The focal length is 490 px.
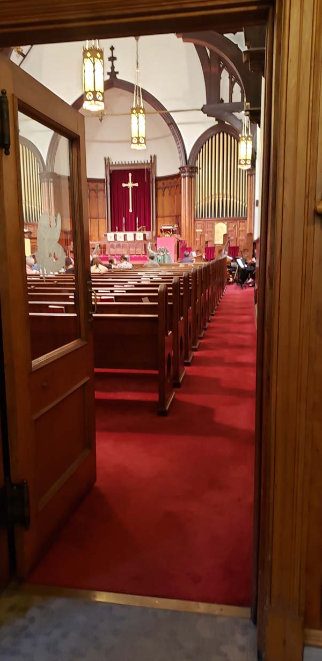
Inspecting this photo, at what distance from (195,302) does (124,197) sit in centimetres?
1228

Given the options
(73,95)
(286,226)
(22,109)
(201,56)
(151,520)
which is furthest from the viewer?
(73,95)

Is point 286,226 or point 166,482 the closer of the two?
point 286,226

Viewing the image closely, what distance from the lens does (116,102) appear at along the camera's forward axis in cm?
1597

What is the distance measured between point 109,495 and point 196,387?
176 centimetres

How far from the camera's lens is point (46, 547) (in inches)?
71.4

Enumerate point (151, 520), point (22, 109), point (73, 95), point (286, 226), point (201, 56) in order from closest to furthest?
point (286, 226) → point (22, 109) → point (151, 520) → point (201, 56) → point (73, 95)

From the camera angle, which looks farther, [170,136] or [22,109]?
[170,136]

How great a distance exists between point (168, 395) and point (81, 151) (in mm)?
1886

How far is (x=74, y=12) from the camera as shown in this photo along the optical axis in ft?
4.14

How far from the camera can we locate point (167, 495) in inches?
87.6

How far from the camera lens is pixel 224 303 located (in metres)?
9.13

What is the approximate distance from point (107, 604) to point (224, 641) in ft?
1.25

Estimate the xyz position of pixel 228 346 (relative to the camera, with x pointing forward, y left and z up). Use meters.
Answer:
(5.36, -0.74, -0.18)

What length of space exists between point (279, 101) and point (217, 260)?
8195mm

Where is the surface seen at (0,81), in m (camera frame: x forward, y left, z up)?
(1.44, 0.47, 0.73)

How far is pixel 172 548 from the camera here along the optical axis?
1.84m

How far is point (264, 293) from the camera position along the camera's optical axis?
1337mm

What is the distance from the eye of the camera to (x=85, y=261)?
2.10m

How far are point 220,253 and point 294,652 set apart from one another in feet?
45.7

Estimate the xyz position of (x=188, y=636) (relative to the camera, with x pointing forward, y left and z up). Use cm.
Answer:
(140, -8, -88)

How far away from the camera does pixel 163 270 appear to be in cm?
785

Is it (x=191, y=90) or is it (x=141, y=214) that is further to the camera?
(x=141, y=214)
